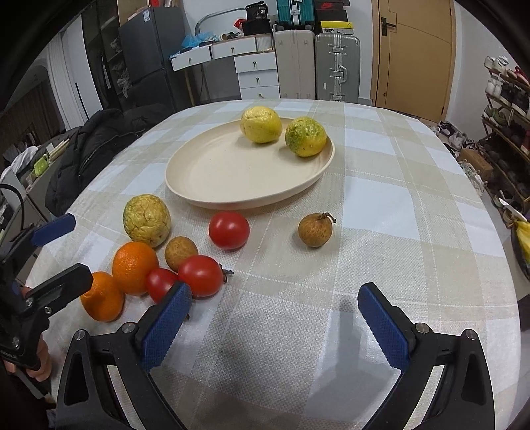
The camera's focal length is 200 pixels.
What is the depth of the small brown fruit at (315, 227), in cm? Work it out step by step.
Real span: about 2.3 cm
Edge pixels: (305, 217), (328, 240)
Span in the image = sqrt((328 - 305)^2 + (240 - 217)^2) = 33 px
Depth = focal length * real span / span in the image = 200 * 2.3 / 33 = 13.9 cm
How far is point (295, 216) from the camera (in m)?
0.176
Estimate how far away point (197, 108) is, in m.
0.471
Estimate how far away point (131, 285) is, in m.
0.112
